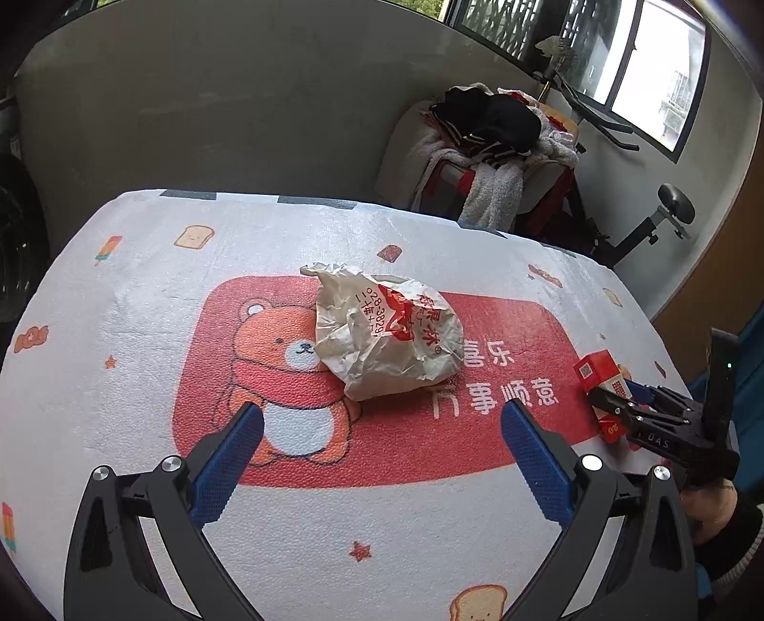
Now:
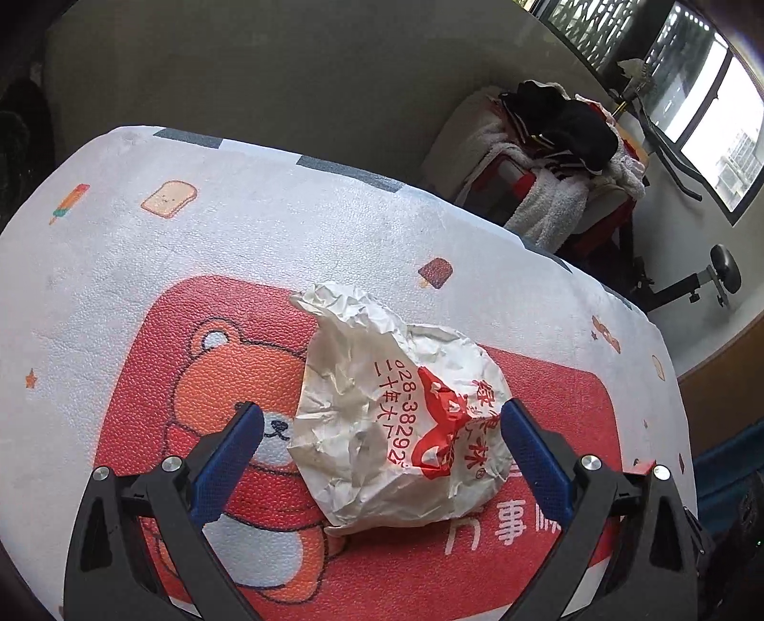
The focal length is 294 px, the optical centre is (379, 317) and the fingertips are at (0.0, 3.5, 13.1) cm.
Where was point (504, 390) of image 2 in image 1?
[446, 306]
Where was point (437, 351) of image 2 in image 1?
[391, 285]
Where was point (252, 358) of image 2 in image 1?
[282, 314]
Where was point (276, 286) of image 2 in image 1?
[286, 275]
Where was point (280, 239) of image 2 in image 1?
[281, 250]
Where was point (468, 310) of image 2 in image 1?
[416, 272]
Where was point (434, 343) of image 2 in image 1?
[390, 283]
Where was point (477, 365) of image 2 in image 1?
[420, 290]
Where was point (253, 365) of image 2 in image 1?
[283, 317]
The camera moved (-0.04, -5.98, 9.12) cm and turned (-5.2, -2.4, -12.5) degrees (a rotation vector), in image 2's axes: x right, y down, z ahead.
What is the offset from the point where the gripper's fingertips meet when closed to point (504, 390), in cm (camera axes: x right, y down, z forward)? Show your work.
Same point in image 1: (446, 306)
Lens distortion: too large to triangulate
Estimated depth ≈ 13.9 cm
Right of the camera ≈ 6.5 cm
Down from the camera ≈ 3.8 cm
Offset = (right, down, depth) − fingertips = (6.5, 3.8, 13.9) − (0.0, 3.5, 13.1) = (6.5, 0.3, 0.8) cm
Between the fingers? no
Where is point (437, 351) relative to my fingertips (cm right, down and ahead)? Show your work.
Same point in image 1: (391, 285)
Lens distortion: small
Without the rotation = (391, 285) rotated by (5.2, 2.4, 12.5) degrees = (413, 263)
Disparity in y = 263 − 351 = -88 px
Pixels from centre = 263 − 317 = -54 px
Depth = (focal length × move down − pixels from centre × move ahead) ÷ disparity = (294 × (-5.98) − (-54) × 9.12) ÷ (-88) = (-1758.12 − (-492.48)) ÷ (-88) = -1265.64 ÷ (-88) = 14.4 cm
Right of the camera = (x − centre x) × depth ÷ focal length = (437 − 379) × 14.4 ÷ 294 = 2.8 cm
Down from the camera = (y − centre y) × depth ÷ focal length = (351 − 317) × 14.4 ÷ 294 = 1.7 cm
Offset = (right, down, depth) − fingertips = (2.8, 1.7, 14.4) − (0.0, 3.5, 13.1) = (2.8, -1.8, 1.3) cm
Between the fingers? no
